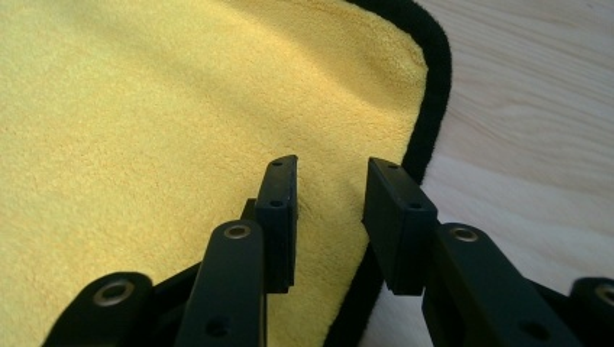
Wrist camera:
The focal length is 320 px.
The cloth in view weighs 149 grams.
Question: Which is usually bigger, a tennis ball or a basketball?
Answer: A basketball is usually bigger than a tennis ball.

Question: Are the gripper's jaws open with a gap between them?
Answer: Yes, there is a gap between the two jaws.

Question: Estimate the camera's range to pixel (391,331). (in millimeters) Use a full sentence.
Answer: Seen from the camera, pixel (391,331) lies at a depth of 96 mm.

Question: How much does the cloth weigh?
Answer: 149 grams

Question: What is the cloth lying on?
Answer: A pale wood-grain surface

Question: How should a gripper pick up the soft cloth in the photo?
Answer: Pinch it gently by an edge

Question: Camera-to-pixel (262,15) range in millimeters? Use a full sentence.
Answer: The estimated depth of pixel (262,15) from the camera is 156 mm.

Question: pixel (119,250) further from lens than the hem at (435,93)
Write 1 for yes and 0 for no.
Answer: 0

